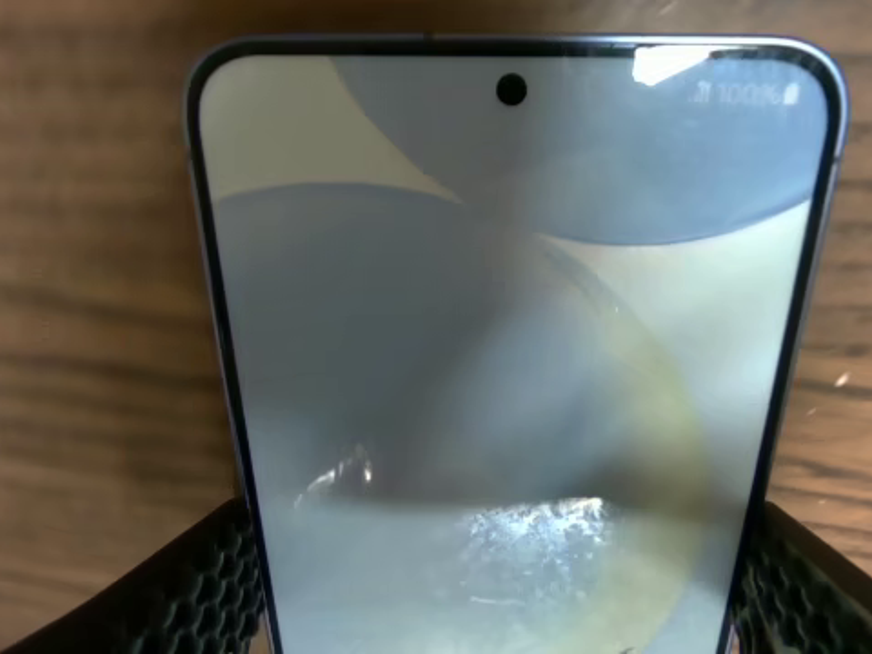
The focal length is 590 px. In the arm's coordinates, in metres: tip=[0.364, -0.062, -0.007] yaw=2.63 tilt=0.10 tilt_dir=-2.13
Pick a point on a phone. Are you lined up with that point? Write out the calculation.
Phone: at (511, 215)
Spot straight below the gripper: (477, 537)
Gap right in the image ≈ 0.005 m
Gap up in the image ≈ 0.053 m
Image right, in the arm's axes = (cos(yaw), sin(yaw)) = (cos(2.63), sin(2.63)) = (-0.872, 0.490)
Image up, in the arm's axes = (-sin(yaw), cos(yaw)) = (-0.490, -0.872)
Move = gap right × image right + gap up × image up = 0.005 × (-0.872, 0.490) + 0.053 × (-0.490, -0.872) = (-0.030, -0.044) m
New position = tip + move = (0.364, -0.062) + (-0.030, -0.044) = (0.334, -0.106) m
Distance to move = √((-0.030)² + (-0.044)²) = 0.053 m
Lined up (within 0.02 m)? 0.053 ≥ 0.02, so no
